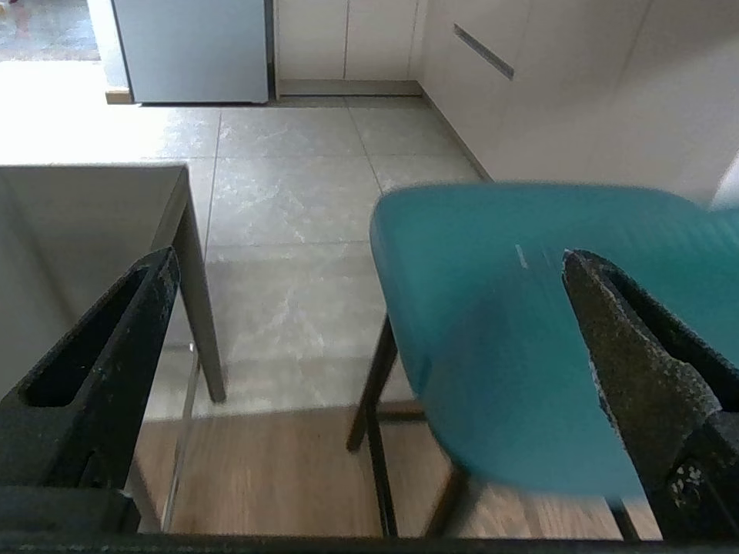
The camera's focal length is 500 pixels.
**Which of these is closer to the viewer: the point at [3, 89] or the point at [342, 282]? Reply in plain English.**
The point at [342, 282], it seems.

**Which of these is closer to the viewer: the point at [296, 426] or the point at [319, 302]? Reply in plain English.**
The point at [296, 426], it seems.

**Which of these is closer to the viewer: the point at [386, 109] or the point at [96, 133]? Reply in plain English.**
The point at [96, 133], it seems.

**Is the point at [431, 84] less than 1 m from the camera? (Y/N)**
N

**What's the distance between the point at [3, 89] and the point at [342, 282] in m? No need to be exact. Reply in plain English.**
I get 2.0 m.

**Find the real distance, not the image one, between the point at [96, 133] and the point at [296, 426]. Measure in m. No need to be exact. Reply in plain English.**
That's roughly 1.5 m.

